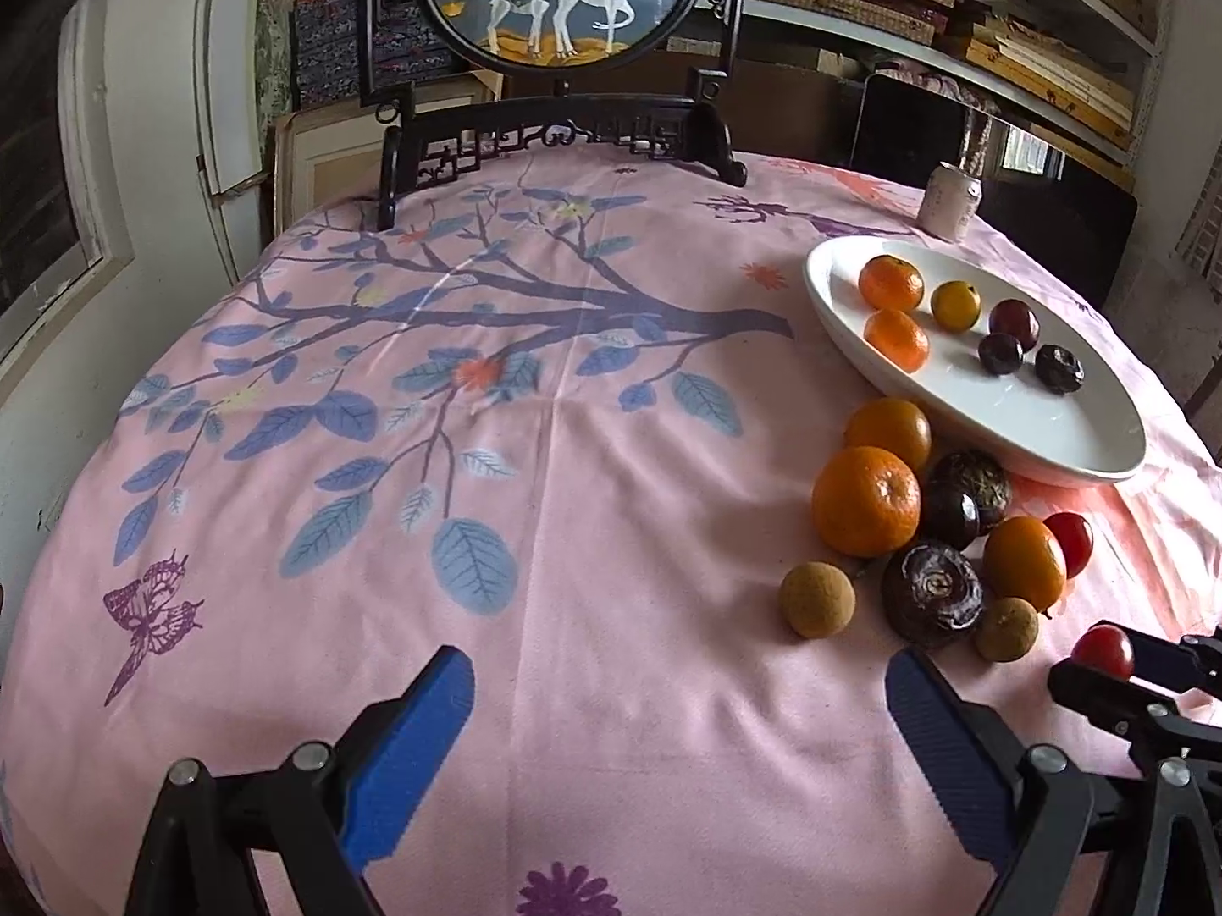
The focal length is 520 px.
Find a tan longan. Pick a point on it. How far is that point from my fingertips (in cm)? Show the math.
Where the fingertips would meet: at (676, 637), depth ~ 13.1 cm
Tan longan: at (818, 600), depth ~ 15.6 cm
Ahead = object depth - fingertip depth = 15.6 - 13.1 = 2.5 cm
Right of the fingertips ~ 4.4 cm
Down from the fingertips ~ -0.4 cm
Straight-line distance = sqrt(ahead**2 + right**2 + down**2) = sqrt(2.5**2 + 4.4**2 + (-0.4)**2) = 5.1 cm
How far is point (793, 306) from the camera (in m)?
0.300
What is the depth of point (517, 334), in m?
0.257
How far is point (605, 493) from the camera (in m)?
0.194
